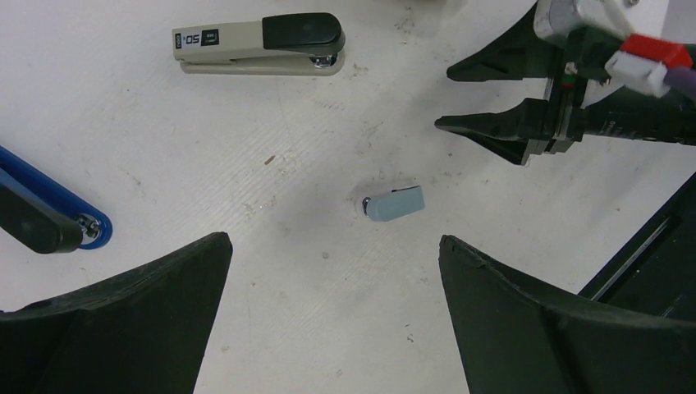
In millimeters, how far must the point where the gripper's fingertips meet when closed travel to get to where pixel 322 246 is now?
216

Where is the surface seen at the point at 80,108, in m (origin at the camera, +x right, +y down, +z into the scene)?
(-0.245, -0.085, 0.323)

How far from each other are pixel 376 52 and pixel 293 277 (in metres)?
0.242

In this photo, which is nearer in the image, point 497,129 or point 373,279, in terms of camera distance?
point 497,129

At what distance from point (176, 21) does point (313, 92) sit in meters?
0.142

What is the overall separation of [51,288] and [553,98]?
17.37 inches

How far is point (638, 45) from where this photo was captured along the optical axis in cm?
15.1

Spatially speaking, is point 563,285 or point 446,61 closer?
point 446,61

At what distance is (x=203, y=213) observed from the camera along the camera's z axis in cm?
34.4

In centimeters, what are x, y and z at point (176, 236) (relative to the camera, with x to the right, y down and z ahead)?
(-16.4, 3.4, 34.2)

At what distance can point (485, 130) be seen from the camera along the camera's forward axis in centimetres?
25.8

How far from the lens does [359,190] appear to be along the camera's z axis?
36.3cm

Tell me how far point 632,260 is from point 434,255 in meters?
0.245

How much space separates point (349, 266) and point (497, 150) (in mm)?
180

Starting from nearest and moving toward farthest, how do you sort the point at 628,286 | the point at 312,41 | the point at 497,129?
1. the point at 497,129
2. the point at 312,41
3. the point at 628,286

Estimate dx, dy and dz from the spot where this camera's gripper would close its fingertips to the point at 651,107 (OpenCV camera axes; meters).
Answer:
(0.181, -0.071, 0.052)

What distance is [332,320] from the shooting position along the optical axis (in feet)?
1.210

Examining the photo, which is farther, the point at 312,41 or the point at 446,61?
the point at 446,61

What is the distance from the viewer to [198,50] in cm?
29.7

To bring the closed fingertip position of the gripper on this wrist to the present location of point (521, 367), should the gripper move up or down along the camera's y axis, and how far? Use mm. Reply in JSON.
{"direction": "down", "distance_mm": 21}

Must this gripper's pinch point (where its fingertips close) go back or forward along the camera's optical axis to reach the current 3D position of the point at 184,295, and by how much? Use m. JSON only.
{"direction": "back", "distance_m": 0.041}

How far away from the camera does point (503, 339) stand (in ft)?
0.292

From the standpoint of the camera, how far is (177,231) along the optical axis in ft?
1.123

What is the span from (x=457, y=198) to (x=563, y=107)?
180 millimetres

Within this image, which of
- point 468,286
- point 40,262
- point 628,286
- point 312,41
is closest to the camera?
point 468,286

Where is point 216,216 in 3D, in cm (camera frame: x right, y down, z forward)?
(-12.7, 1.5, 34.6)

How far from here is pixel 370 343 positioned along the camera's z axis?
1.234 ft
